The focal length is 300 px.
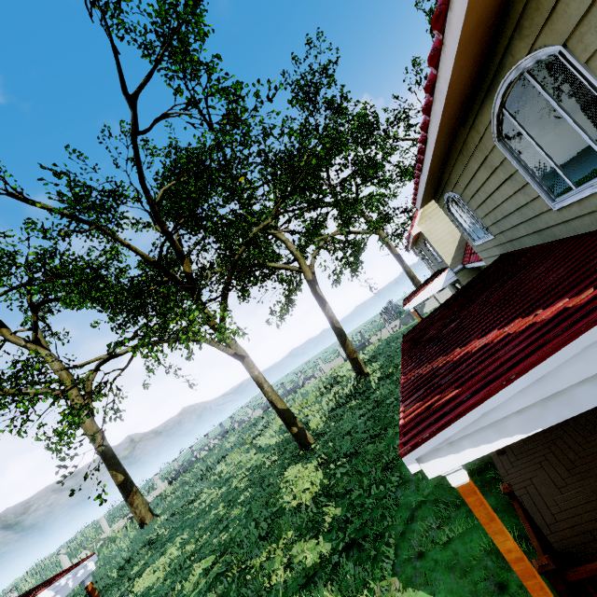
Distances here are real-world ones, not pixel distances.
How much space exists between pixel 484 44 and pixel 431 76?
2.06 feet

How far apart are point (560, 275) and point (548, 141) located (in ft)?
5.36

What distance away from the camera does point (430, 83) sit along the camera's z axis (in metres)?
3.82

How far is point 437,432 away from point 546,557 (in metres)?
1.91

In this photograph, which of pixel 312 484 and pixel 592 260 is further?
pixel 312 484

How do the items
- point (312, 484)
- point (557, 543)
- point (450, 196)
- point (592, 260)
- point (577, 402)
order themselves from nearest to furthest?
point (577, 402)
point (592, 260)
point (557, 543)
point (450, 196)
point (312, 484)

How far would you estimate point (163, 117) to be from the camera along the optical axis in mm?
11906

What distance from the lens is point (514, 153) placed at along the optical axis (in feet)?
14.1

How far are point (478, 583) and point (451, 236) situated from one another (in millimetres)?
14721

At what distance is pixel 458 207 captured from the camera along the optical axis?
8.23 m

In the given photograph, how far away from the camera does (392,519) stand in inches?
279

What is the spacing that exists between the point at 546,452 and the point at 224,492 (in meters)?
17.6

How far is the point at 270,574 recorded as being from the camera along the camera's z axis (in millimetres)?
8094

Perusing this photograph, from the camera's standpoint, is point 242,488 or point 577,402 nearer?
point 577,402

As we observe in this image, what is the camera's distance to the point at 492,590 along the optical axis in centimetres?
443

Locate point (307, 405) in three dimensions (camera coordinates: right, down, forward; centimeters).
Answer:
(74, 898, 2509)

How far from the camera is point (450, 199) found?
8383 millimetres

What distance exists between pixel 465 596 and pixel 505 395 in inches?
173

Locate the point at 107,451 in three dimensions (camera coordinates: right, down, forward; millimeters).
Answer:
(-14179, 11406, 22188)

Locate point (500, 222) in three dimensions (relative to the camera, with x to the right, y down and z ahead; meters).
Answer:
(4.24, -1.60, 6.27)

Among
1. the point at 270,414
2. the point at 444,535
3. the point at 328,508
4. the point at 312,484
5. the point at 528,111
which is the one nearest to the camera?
the point at 528,111

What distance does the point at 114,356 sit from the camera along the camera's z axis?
15016mm

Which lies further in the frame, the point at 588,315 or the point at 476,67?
the point at 476,67
